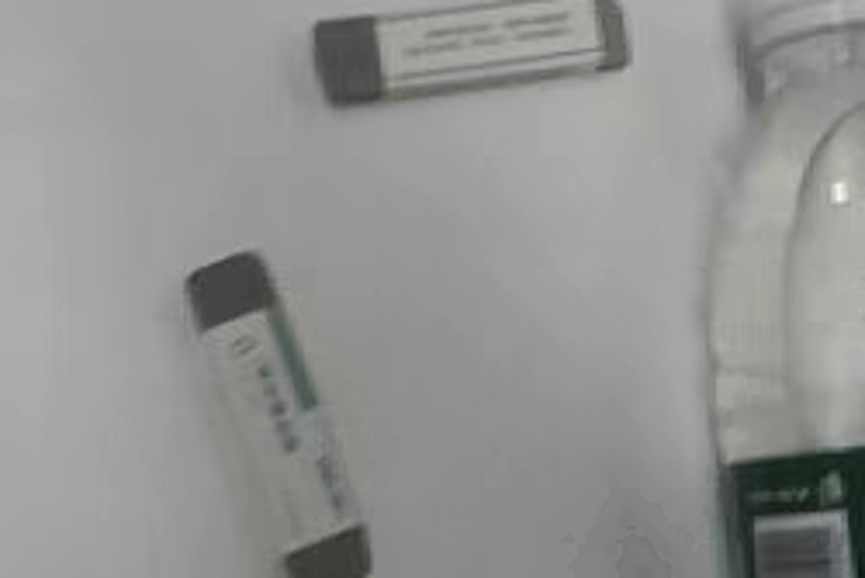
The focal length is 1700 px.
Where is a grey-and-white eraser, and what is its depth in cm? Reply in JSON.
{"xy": [496, 43], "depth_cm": 33.4}
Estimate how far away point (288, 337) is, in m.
0.32
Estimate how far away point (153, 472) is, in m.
0.32
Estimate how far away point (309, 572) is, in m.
0.32
